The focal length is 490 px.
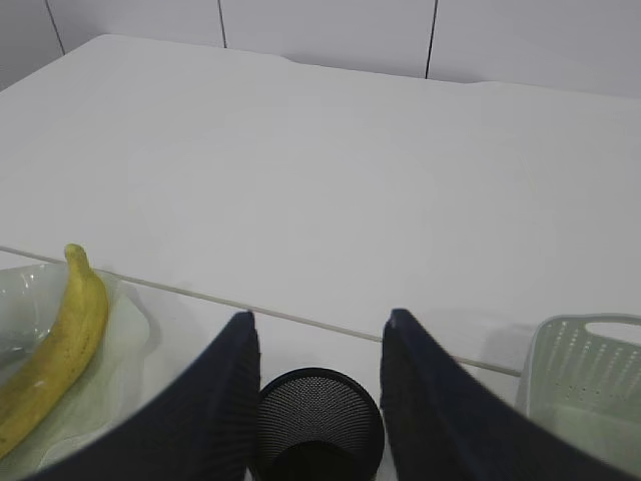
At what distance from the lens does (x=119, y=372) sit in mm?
432

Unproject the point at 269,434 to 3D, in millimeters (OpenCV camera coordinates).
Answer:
(-35, 144, 334)

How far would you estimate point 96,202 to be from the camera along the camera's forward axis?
62.8 cm

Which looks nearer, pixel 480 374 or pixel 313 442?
pixel 313 442

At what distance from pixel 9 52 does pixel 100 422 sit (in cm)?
115.9

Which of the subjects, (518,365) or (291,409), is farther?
(518,365)

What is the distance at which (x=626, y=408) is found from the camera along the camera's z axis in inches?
15.63

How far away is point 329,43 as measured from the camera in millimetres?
935

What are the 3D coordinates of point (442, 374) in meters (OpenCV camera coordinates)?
(0.021, 0.027, 0.086)

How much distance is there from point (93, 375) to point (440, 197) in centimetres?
43.5

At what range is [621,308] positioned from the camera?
49.2 cm

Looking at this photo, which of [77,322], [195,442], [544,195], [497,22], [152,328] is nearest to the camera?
[195,442]

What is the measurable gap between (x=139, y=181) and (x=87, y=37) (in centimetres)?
63.9

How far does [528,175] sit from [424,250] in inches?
8.53

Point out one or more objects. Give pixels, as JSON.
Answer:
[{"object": "black mesh pen holder", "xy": [315, 426]}]

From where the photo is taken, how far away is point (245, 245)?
567 mm

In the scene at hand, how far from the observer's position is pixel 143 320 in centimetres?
42.0

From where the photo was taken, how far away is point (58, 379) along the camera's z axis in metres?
0.405
